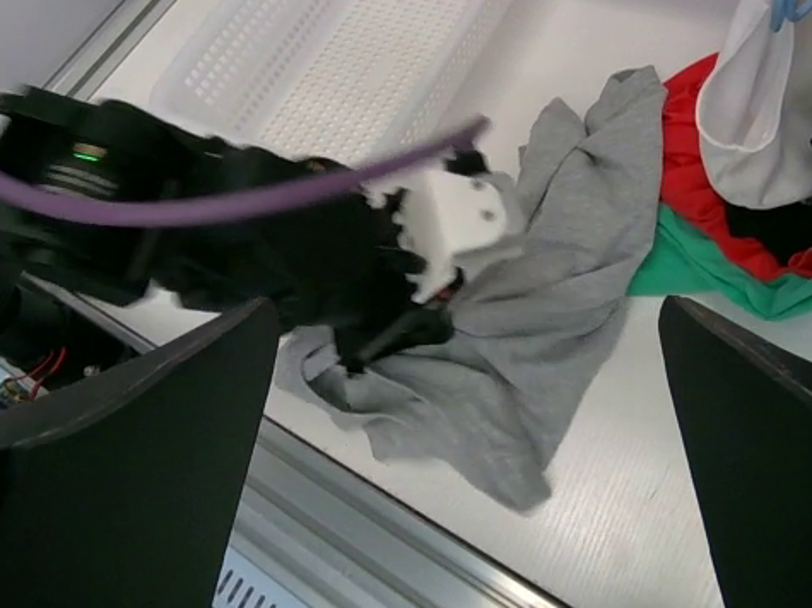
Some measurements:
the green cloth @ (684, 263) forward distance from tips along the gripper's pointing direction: 0.212 m
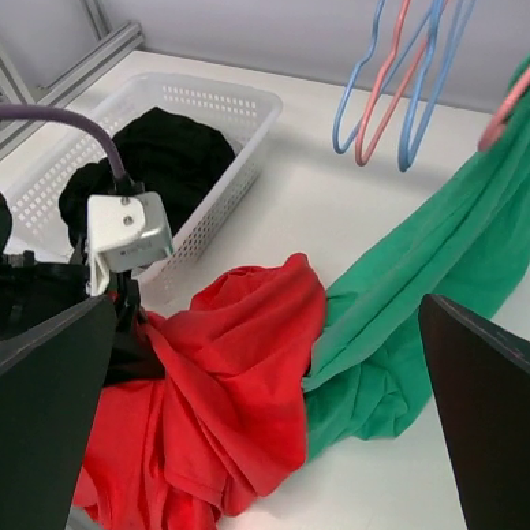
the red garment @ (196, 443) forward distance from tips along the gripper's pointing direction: 0.065 m
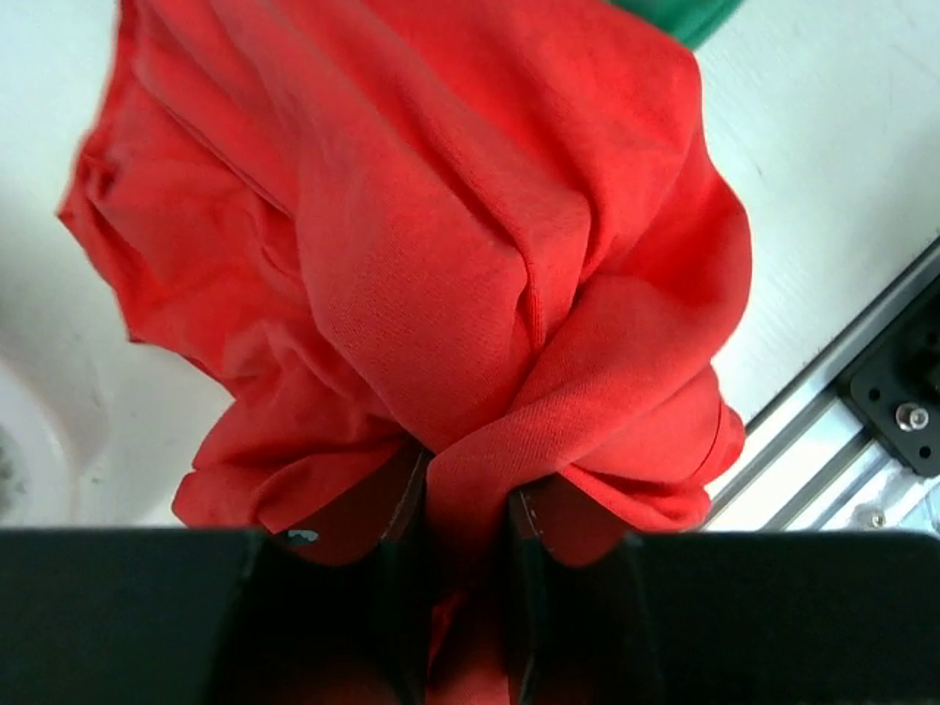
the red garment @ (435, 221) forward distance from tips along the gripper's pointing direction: 0.022 m
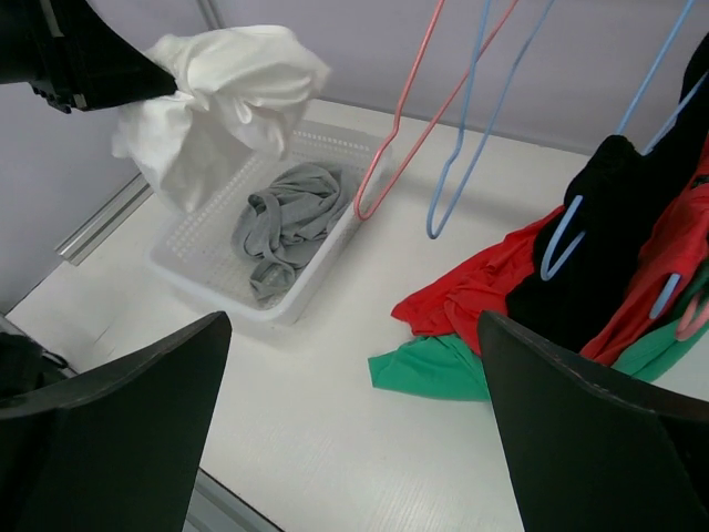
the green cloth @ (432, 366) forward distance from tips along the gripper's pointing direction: 0.167 m
